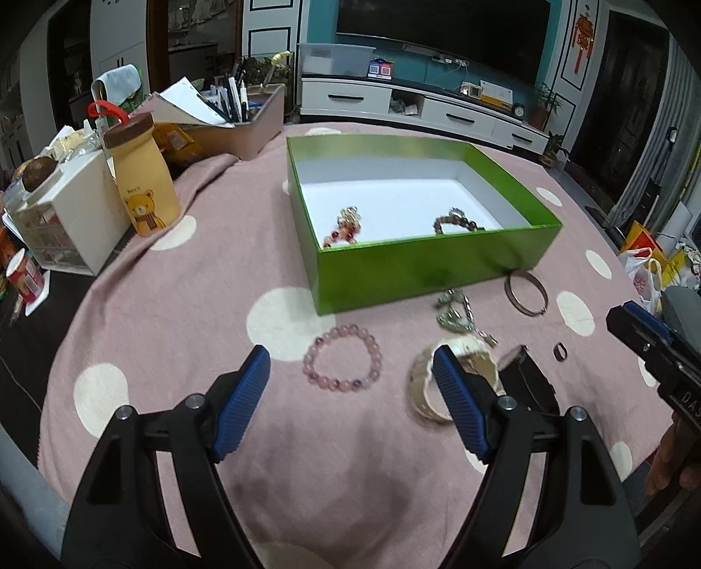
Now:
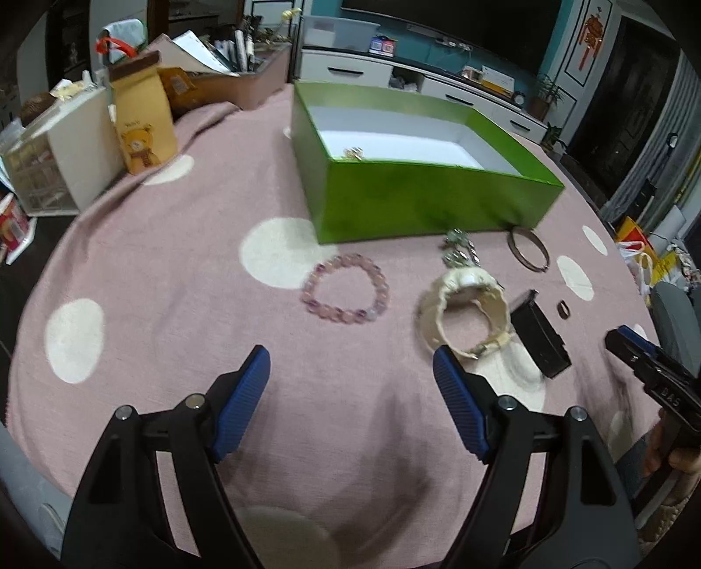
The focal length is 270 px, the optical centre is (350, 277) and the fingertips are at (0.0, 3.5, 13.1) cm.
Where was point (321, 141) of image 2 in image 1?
[310, 224]
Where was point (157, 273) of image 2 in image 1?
[172, 343]
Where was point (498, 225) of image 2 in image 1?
[496, 272]
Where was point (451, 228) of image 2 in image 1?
[447, 287]
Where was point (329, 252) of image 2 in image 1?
[327, 323]
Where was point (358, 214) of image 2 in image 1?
[354, 283]
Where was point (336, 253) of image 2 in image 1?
[334, 324]
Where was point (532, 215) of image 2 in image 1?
[533, 253]
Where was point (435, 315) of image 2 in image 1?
[423, 387]
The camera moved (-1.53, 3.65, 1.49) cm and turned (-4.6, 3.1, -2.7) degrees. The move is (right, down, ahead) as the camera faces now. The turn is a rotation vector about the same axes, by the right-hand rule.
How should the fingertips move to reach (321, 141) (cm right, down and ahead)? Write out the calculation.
Match in image 1: (310, 224)
Lens distortion: too large to triangulate
Depth ≈ 15.5 cm
Right of the camera ≈ -1.8 cm
Down from the camera ≈ -8.6 cm
From the fingertips = (right, down, depth) − fingertips = (-1.8, -8.6, 15.5) − (0.0, 3.5, 13.1) = (-1.8, -12.1, 2.4) cm
Would the fingertips close on that exact spot? no
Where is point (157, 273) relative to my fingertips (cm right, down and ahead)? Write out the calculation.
Match in image 1: (172, 343)
Lens distortion: too large to triangulate
Depth ≈ 16.1 cm
Right of the camera ≈ -14.2 cm
Down from the camera ≈ -0.3 cm
From the fingertips = (right, down, depth) − fingertips = (-14.2, -0.3, 16.1) − (0.0, 3.5, 13.1) = (-14.2, -3.8, 3.0) cm
Would the fingertips close on that exact spot? no
